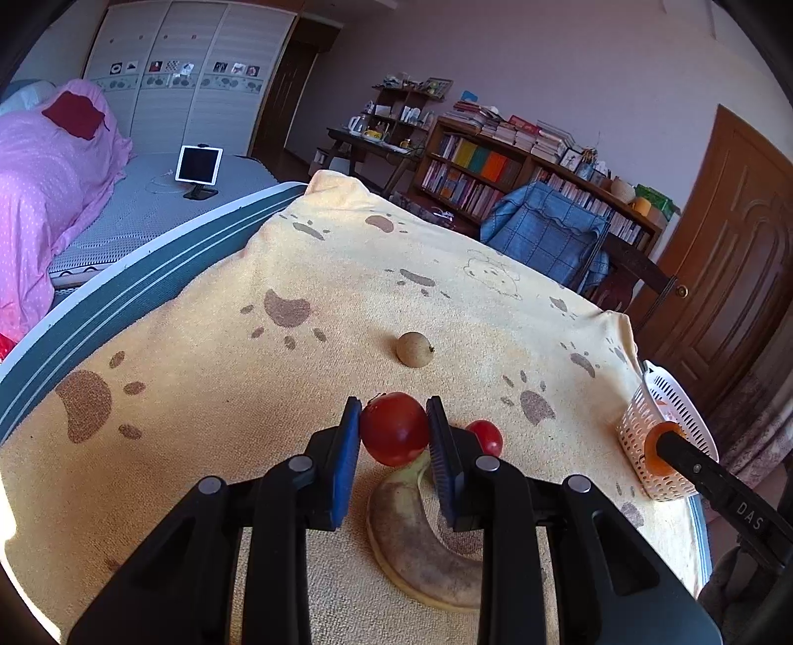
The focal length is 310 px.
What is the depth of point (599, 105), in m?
1.081
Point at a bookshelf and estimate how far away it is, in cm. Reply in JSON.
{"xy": [521, 169], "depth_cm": 144.8}
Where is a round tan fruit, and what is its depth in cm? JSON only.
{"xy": [414, 349], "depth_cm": 22.4}
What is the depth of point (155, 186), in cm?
102.1
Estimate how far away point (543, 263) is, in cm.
126.2
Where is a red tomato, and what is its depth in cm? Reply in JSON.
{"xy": [394, 435], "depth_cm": 10.8}
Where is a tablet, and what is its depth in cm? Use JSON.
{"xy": [199, 165], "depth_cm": 97.9}
